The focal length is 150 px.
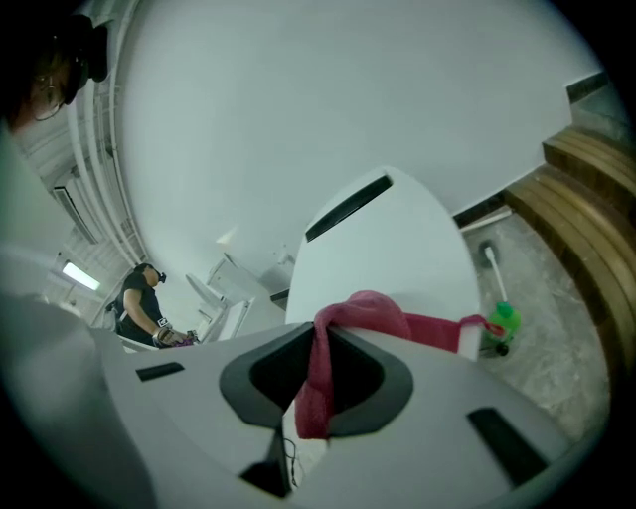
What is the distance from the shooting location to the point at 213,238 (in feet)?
3.758

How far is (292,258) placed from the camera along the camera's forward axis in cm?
105.3

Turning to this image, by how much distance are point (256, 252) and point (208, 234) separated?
0.510 m

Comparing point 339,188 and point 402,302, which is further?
point 339,188

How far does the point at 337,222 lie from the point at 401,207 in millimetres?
174

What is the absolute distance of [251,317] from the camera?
2.825ft

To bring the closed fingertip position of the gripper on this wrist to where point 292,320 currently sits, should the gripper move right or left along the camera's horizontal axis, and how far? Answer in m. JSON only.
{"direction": "left", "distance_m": 0.050}

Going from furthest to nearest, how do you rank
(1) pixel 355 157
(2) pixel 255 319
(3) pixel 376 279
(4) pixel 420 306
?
1. (2) pixel 255 319
2. (1) pixel 355 157
3. (3) pixel 376 279
4. (4) pixel 420 306

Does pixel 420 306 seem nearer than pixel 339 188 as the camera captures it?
Yes

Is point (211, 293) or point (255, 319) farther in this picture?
point (211, 293)

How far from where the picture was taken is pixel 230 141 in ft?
1.918

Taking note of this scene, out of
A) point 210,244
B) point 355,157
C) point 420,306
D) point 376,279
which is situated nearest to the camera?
point 420,306

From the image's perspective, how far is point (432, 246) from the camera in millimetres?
177

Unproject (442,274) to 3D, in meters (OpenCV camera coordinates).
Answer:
(0.151, 0.028, 0.149)

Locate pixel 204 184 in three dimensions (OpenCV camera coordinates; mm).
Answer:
(-745, -441, 793)

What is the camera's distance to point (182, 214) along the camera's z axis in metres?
1.050

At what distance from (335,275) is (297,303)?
119 mm

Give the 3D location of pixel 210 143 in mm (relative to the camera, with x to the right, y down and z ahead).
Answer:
(-586, -589, 602)

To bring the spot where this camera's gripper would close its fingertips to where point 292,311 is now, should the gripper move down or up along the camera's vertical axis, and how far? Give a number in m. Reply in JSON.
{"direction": "down", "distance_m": 0.088}

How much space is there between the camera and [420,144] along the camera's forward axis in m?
0.425

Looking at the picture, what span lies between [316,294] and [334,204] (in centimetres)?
27.7

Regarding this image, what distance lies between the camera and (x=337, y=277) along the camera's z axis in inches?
11.40

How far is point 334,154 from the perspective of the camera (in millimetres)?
549

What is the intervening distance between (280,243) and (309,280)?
673 mm

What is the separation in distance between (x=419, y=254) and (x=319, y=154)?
1.876 feet

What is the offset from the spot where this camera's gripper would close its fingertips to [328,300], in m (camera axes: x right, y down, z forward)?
(0.027, 0.040, 0.168)

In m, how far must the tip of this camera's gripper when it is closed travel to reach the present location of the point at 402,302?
0.135
